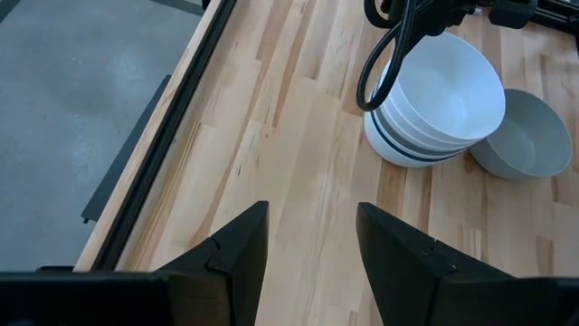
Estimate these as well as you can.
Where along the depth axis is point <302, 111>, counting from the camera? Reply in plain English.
Looking through the camera, point <302, 111> is about 19.2 inches away.
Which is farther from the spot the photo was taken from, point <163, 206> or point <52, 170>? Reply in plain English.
Of point <163, 206> and point <52, 170>, the one sitting further away is point <52, 170>.
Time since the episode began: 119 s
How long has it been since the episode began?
119 seconds
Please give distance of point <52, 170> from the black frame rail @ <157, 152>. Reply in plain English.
The segment joining point <52, 170> and the black frame rail @ <157, 152> has a length of 45.2 inches.
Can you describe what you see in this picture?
A black gripper is held over a light wooden tabletop with a stack of bowls and a separate grey bowl near the upper right, and a grey floor is visible at the left.
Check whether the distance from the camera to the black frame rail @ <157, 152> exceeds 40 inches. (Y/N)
N
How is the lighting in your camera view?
The scene is evenly and brightly lit.
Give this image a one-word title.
Bowls
